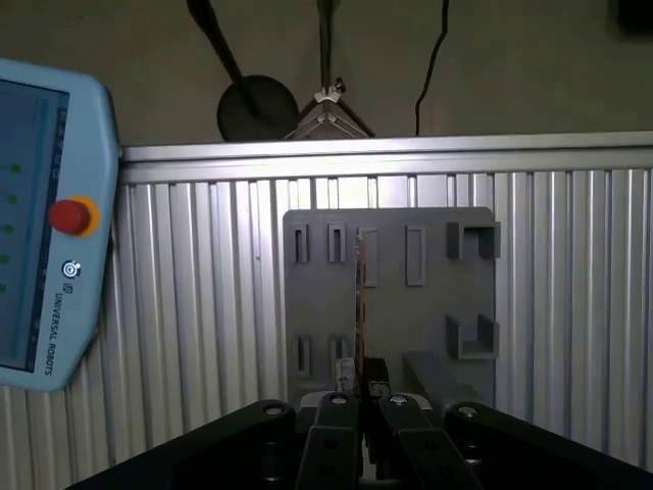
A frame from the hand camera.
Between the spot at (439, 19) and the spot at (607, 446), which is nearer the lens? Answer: The spot at (607, 446).
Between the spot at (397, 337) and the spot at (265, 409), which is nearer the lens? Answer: The spot at (265, 409).
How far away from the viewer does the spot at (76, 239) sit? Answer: Around 358 mm.
